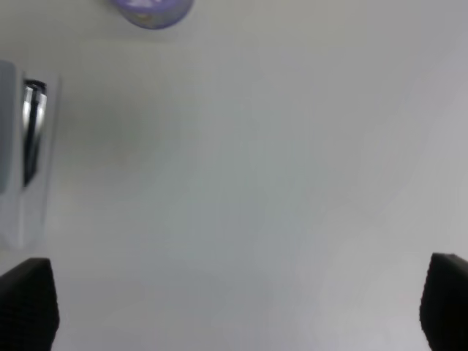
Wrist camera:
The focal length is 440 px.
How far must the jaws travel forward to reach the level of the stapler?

19.0cm.

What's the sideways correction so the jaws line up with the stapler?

13.8cm left.

